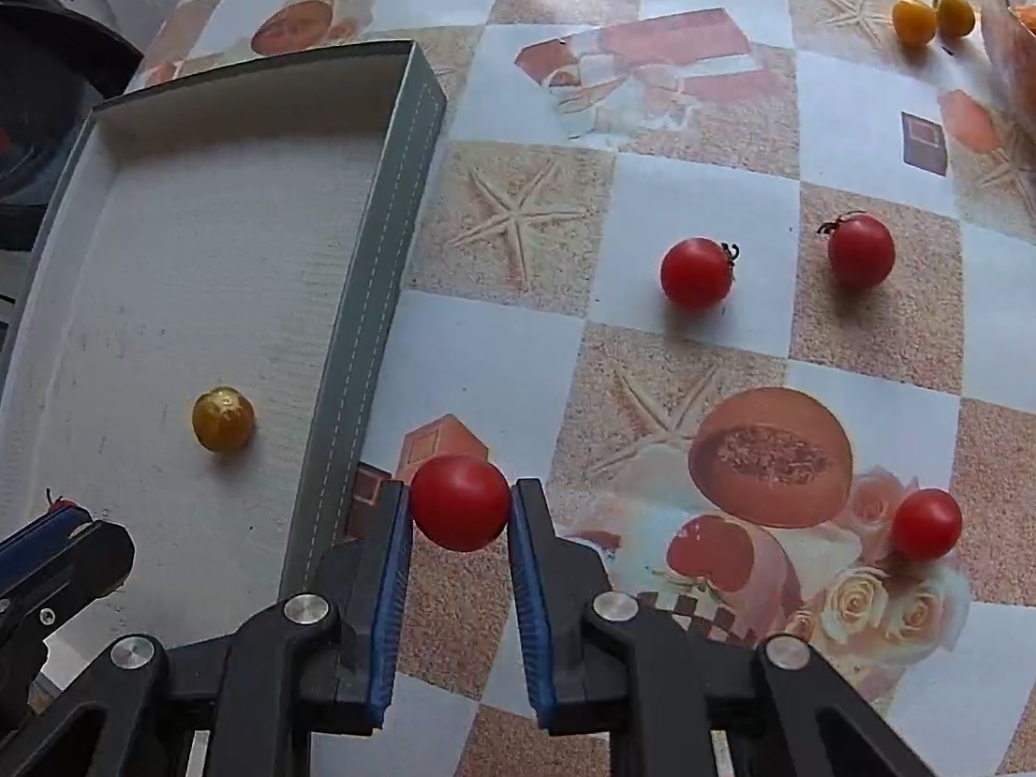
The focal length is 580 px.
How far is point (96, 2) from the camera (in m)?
0.718
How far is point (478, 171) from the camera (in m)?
0.206
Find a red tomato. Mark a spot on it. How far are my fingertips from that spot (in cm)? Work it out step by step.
Where the fingertips would meet: pixel (460, 512), depth ≈ 12.9 cm
Red tomato: pixel (457, 494), depth ≈ 10.8 cm
Ahead = object depth - fingertip depth = 10.8 - 12.9 = -2.1 cm
Right of the fingertips ≈ -0.1 cm
Down from the fingertips ≈ -1.0 cm
Distance = √(ahead² + right² + down²) = √((-2.1)² + (-0.1)² + (-1.0)²) = 2.3 cm
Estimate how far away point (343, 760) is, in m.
0.166
